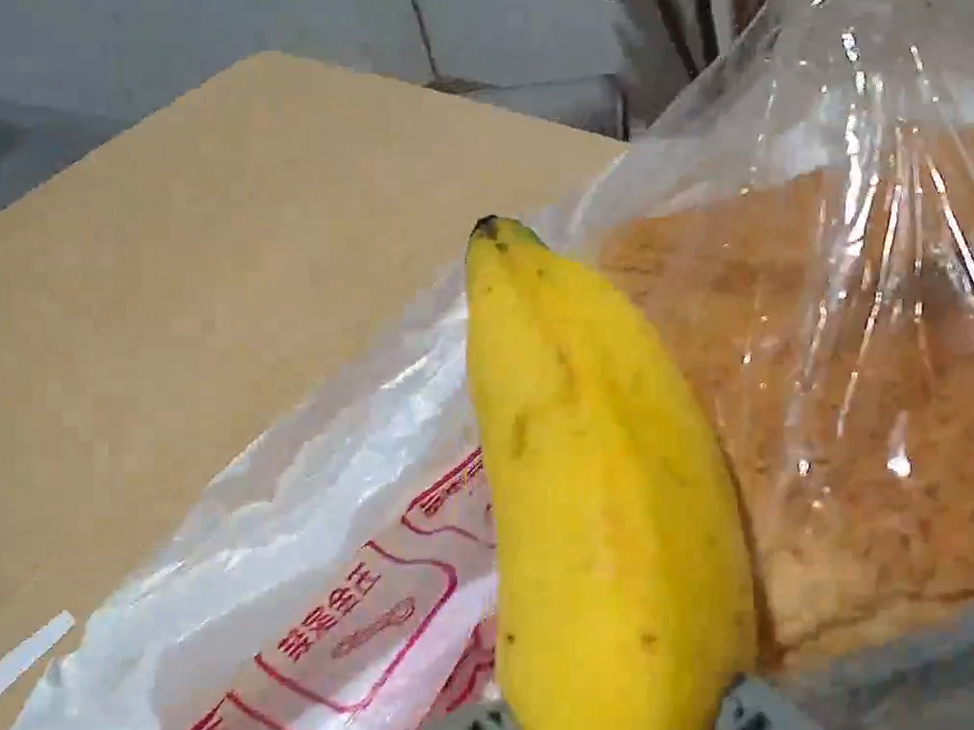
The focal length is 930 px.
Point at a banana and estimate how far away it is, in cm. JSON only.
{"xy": [626, 596], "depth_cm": 10.9}
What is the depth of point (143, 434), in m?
0.391
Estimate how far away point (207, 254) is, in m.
0.478
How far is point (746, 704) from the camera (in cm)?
10.7
